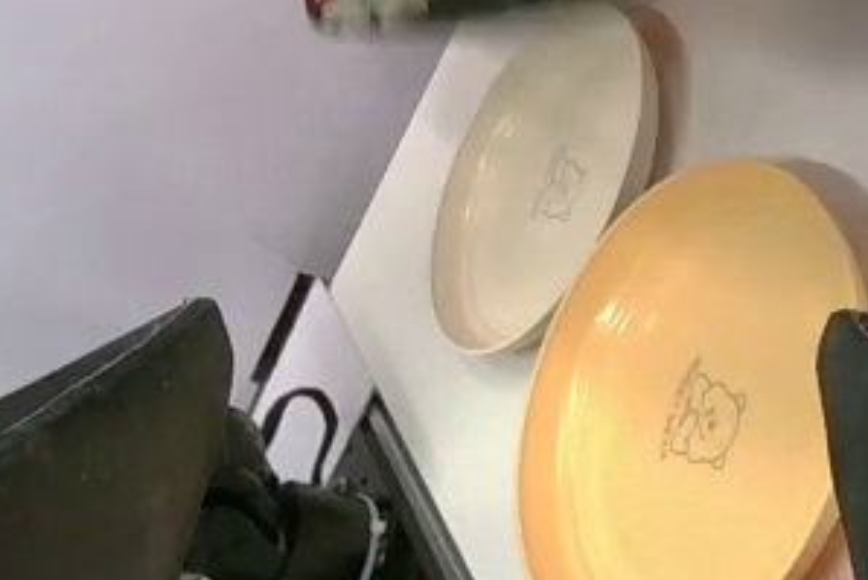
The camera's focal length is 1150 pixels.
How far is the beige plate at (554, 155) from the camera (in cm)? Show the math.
Real span ≈ 19.1 cm
Edge pixels: (437, 322), (636, 39)
Span in pixels = √((636 - 437)² + (322 - 39)²) = 346 px
Distance from the camera = focal length × real span / span in pixels = 1150 × 19.1 / 346 = 63.5 cm
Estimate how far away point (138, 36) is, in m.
0.813
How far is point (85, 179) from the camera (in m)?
0.832
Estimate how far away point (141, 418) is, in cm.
11.7
